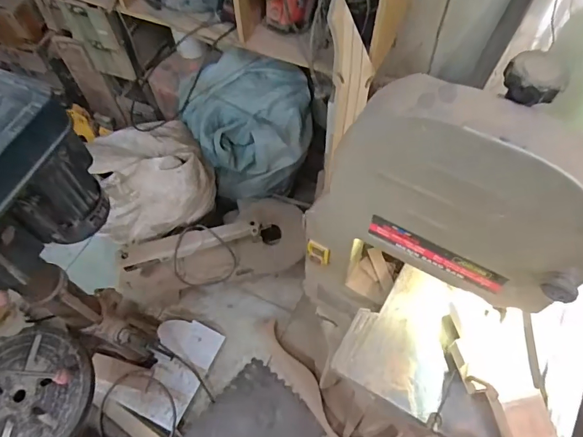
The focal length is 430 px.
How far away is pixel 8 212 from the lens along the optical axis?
2.116 feet

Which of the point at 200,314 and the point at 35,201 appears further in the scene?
the point at 200,314

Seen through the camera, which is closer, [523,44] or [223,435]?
[523,44]

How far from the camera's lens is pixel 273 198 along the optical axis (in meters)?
1.36

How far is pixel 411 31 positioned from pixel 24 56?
1365 mm

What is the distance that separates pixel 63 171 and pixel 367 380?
58.2 centimetres

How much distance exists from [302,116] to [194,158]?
373 millimetres

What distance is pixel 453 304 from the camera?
0.59 meters

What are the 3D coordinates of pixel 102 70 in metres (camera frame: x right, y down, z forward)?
(-0.687, -0.538, 1.551)

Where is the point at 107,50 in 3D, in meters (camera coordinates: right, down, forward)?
(-0.616, -0.564, 1.427)

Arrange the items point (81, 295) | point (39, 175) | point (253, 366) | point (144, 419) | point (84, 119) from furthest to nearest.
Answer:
point (84, 119) → point (253, 366) → point (144, 419) → point (81, 295) → point (39, 175)

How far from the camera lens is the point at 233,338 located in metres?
1.38

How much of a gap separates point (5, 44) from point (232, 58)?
840 millimetres

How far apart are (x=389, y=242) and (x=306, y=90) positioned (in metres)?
0.93

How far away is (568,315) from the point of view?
60.5cm

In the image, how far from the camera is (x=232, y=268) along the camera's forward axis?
1.34 meters

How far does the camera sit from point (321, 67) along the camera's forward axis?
1.08 meters

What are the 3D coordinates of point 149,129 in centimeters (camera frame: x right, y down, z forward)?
(-42.5, -26.6, 127.6)

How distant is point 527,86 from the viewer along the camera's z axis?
31.3cm

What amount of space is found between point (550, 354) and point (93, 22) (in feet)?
4.80

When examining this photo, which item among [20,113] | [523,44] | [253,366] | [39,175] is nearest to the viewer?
[20,113]

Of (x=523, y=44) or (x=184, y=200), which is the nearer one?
(x=523, y=44)

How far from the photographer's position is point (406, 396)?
55.8cm
